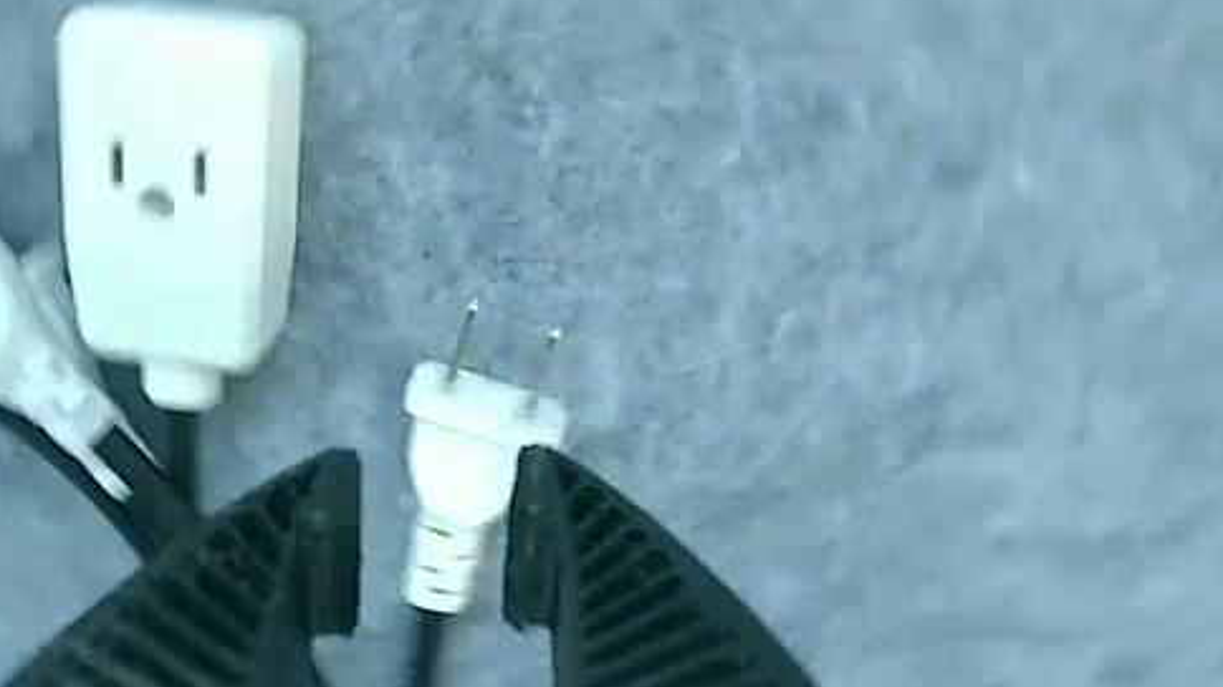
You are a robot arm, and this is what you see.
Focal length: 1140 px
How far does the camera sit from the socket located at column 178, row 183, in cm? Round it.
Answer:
15 centimetres.
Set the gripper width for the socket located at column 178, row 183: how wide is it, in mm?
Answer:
32 millimetres.
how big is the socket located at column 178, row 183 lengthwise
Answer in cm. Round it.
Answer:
6 centimetres.
